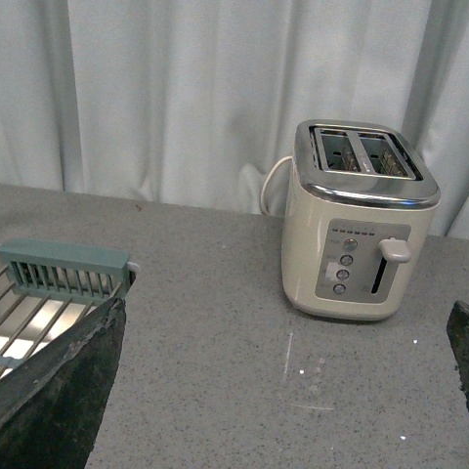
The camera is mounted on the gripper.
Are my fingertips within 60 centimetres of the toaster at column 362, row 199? yes
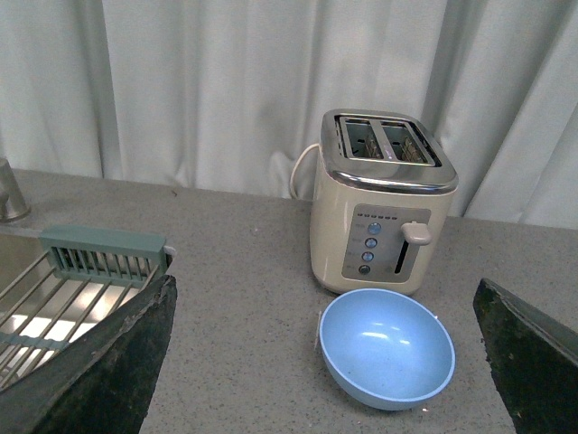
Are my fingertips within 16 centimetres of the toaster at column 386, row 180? no
